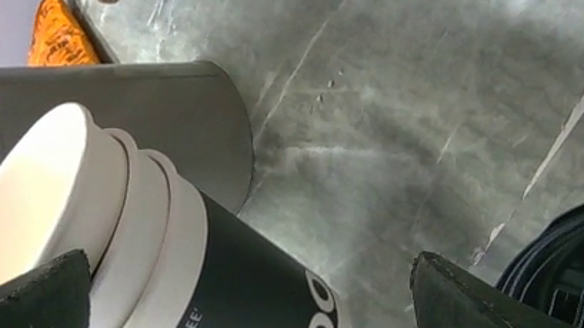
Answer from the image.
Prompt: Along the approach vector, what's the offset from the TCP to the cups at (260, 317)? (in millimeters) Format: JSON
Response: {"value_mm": 11}

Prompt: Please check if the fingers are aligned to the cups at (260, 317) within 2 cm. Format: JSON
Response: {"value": false}

